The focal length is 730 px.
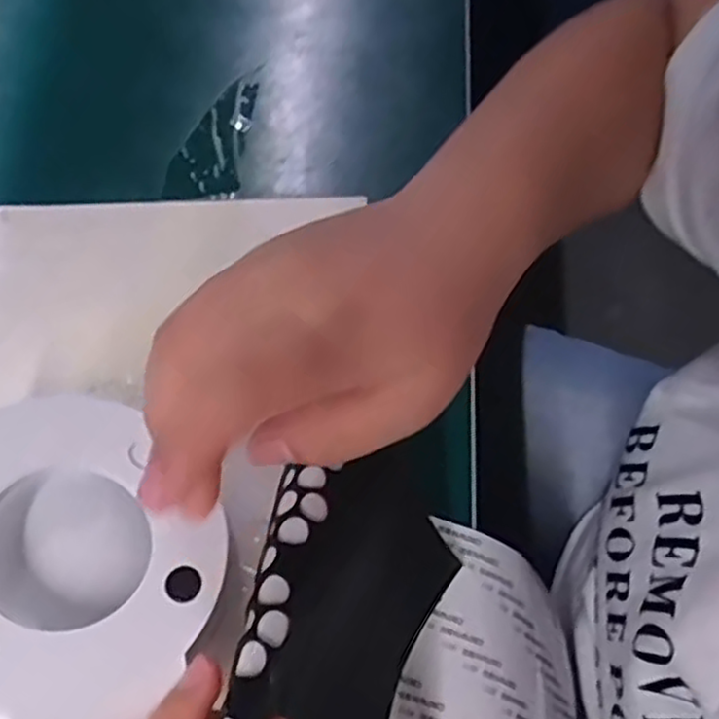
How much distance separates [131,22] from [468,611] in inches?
16.77

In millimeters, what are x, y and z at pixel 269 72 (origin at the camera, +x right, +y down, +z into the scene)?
(-57, -183, 477)

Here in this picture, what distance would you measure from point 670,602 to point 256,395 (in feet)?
0.609

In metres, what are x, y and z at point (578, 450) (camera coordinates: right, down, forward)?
(0.163, 0.068, 0.536)

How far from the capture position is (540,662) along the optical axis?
1.130 ft

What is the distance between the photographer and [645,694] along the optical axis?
0.892ft

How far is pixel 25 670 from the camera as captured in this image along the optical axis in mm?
197

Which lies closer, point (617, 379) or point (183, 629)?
point (183, 629)

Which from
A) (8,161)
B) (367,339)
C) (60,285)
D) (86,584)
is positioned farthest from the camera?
(8,161)

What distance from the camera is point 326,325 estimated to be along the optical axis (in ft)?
0.618

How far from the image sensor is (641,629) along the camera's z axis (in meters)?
0.276

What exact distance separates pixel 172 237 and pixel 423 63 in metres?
0.189

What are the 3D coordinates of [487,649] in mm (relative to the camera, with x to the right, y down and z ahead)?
(58, 131, 320)

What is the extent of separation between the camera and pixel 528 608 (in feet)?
1.127

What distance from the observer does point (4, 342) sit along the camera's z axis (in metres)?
0.389

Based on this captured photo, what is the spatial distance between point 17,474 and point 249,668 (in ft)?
0.297

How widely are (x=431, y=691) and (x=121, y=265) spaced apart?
0.875ft

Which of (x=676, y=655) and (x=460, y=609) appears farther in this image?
(x=460, y=609)

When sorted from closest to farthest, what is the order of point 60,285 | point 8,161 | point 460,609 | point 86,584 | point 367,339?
point 367,339 → point 86,584 → point 460,609 → point 60,285 → point 8,161

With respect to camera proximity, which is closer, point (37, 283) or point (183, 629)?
point (183, 629)

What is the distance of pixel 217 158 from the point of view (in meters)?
0.434

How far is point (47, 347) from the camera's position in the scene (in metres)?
0.383

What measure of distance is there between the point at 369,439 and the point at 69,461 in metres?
0.094
